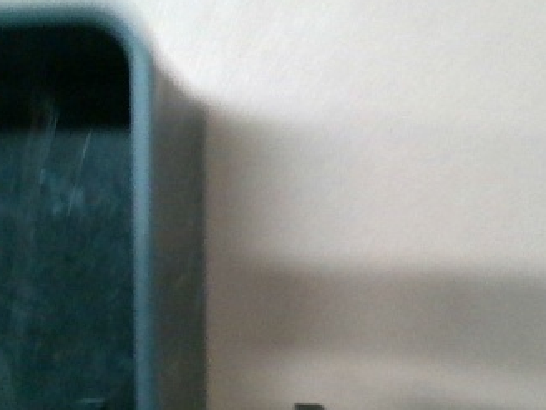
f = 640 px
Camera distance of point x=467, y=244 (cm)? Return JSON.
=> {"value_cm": 22.8}
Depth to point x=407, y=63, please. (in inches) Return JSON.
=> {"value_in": 8.9}
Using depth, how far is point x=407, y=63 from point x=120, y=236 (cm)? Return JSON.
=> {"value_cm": 12.0}
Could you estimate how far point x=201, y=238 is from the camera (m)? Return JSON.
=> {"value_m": 0.222}
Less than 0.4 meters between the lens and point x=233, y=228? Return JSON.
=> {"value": true}
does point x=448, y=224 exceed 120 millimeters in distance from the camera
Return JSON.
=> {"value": true}
